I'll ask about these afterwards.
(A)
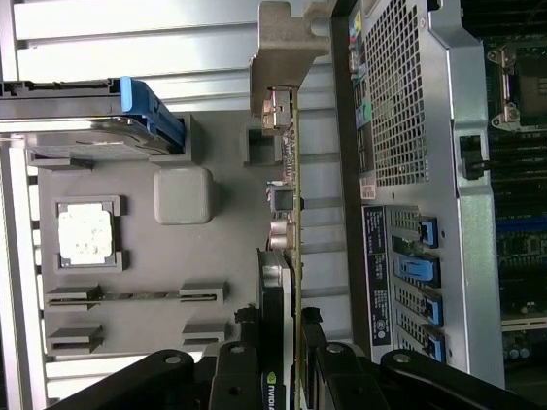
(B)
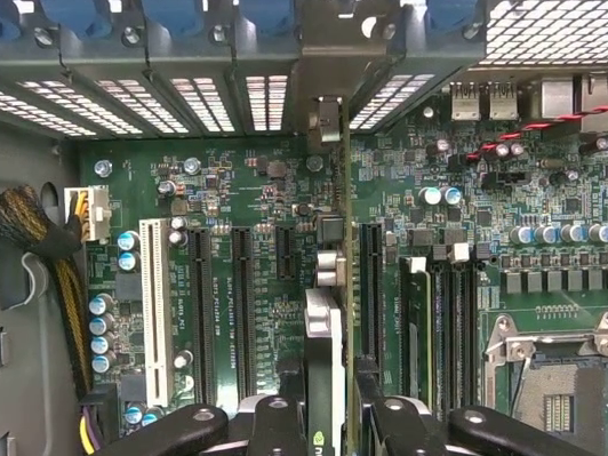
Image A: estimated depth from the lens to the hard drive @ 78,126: 18.4 centimeters
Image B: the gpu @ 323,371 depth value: 13.4 centimeters
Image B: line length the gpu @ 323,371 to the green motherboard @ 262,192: 10.5 centimeters
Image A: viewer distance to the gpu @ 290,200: 15.6 centimeters
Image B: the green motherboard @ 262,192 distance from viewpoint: 21.6 centimeters
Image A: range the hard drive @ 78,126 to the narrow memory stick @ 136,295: 18.1 centimeters
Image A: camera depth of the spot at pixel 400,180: 24.2 centimeters
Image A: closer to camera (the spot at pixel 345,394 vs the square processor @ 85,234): the spot at pixel 345,394
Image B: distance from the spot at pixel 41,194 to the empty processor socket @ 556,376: 25.8 centimeters
